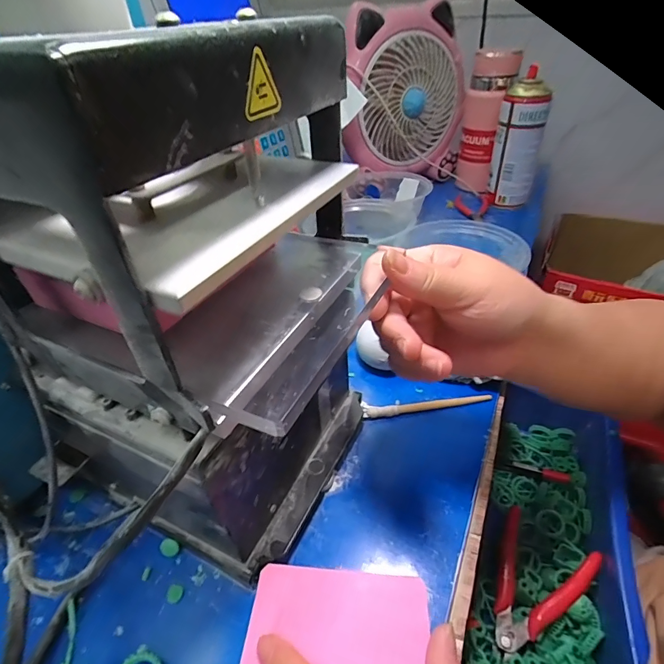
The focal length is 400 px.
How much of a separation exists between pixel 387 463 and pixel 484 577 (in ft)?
0.53

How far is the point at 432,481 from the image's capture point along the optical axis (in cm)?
28.9

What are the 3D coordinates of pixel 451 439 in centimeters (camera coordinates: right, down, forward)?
(9.4, 8.5, 31.5)

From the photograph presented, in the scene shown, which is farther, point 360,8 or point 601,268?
point 601,268

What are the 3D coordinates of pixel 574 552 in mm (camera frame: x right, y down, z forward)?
(219, 199, 362)

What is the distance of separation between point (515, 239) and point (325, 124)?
0.983 ft

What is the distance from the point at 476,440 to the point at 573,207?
83.5 centimetres

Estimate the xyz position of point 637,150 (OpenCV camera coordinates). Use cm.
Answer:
(65.6, -39.0, 85.8)

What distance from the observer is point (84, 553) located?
260 millimetres

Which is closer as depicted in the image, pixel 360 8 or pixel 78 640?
pixel 78 640

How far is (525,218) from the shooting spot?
2.125 ft

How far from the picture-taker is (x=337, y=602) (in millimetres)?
214

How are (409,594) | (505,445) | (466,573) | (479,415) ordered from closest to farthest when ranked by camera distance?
(409,594) < (466,573) < (479,415) < (505,445)

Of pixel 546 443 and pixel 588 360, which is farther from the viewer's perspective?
pixel 546 443

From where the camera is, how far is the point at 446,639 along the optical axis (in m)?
0.19

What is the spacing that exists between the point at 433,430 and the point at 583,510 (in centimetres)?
19.4

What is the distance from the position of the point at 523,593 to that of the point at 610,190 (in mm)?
903

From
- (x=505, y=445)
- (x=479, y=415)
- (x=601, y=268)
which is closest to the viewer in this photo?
(x=479, y=415)

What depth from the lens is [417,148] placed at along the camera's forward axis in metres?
0.70

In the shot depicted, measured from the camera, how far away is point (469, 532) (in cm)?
26.1

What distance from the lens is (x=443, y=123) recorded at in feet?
2.27

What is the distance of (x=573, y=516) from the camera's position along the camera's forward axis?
0.38 meters

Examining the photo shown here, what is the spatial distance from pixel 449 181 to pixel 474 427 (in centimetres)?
52.0
